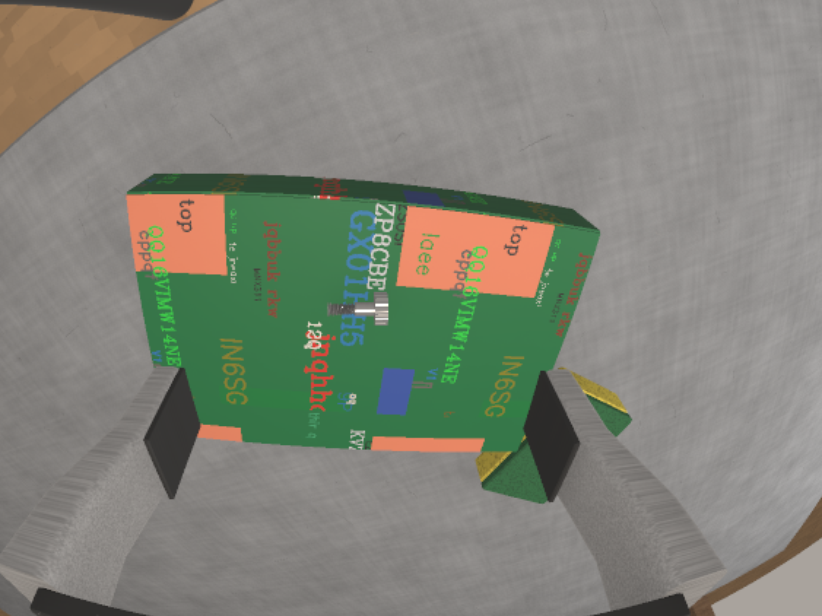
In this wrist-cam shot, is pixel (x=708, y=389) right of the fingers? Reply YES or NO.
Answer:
YES
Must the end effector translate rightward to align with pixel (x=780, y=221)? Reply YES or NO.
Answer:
YES
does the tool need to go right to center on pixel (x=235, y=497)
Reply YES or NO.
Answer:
NO
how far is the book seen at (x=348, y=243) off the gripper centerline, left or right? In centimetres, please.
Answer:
Left 0.6cm
